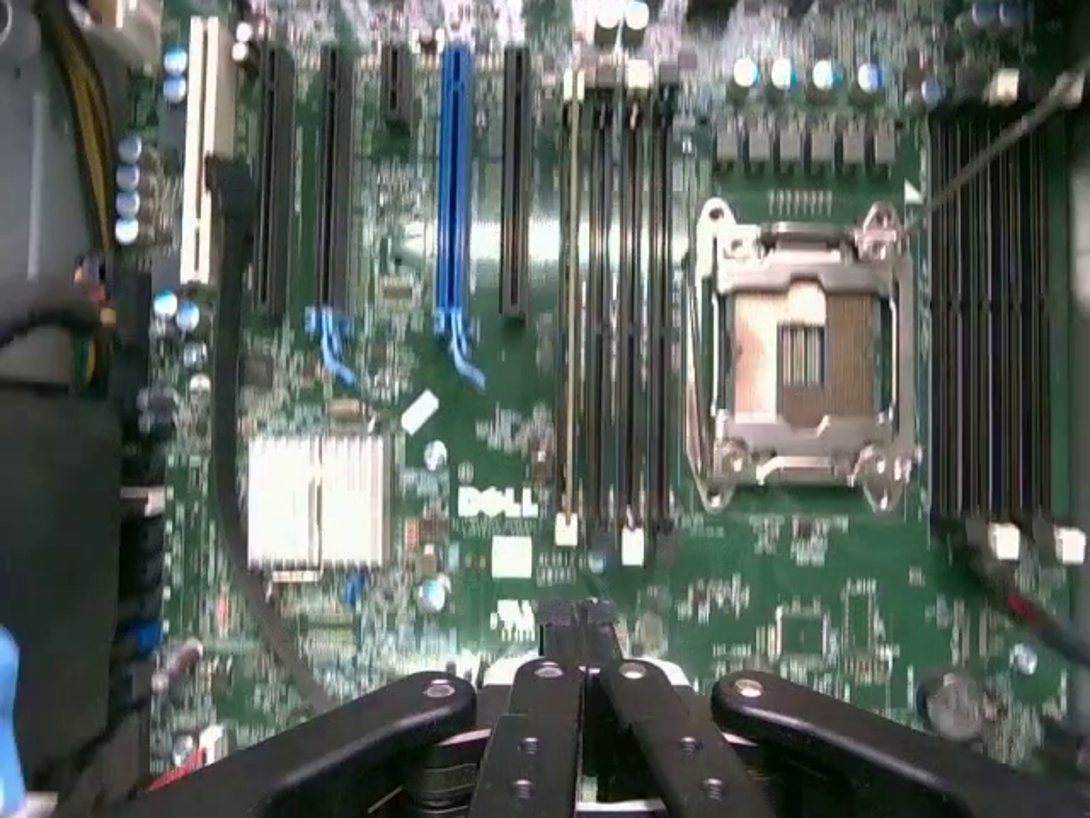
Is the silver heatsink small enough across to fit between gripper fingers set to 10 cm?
yep
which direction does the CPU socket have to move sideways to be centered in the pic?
left
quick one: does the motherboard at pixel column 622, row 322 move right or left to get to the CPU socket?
right
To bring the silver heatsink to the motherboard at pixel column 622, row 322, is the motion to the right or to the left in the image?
right
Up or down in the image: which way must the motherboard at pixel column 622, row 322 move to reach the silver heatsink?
down
